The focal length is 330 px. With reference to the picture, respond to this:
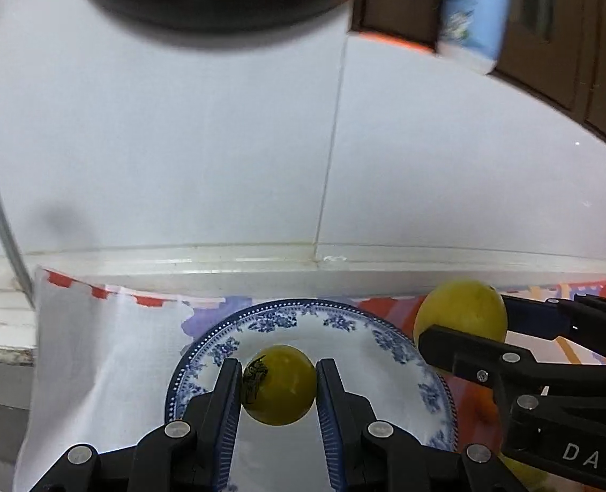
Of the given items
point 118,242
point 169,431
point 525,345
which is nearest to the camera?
point 169,431

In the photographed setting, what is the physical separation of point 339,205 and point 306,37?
142mm

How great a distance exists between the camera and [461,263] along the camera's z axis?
34.2 centimetres

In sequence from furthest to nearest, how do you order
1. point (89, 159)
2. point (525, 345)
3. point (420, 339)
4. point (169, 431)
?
point (525, 345) → point (89, 159) → point (420, 339) → point (169, 431)

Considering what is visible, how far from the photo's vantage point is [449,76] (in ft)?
0.75

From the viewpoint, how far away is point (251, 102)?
0.724 ft

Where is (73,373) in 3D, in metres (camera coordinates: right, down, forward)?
(-0.170, 0.091, 0.188)

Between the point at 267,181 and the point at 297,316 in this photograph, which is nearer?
the point at 267,181

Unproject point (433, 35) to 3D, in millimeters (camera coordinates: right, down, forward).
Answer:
(131, -212, 260)

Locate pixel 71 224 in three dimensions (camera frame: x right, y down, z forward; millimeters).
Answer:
(-202, -25, 239)

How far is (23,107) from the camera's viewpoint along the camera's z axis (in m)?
0.17

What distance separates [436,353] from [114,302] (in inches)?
9.76

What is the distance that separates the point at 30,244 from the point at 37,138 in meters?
0.11

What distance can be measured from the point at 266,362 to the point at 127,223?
0.685 feet

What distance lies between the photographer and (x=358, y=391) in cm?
23.8

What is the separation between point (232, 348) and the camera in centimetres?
25.2

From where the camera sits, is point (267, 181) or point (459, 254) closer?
point (267, 181)

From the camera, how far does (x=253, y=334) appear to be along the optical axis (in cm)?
26.7

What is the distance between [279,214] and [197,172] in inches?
3.06

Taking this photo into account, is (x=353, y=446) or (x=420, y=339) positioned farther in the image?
(x=420, y=339)

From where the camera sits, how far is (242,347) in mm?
256

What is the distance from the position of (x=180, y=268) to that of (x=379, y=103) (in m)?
0.22

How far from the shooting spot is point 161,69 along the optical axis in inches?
7.55
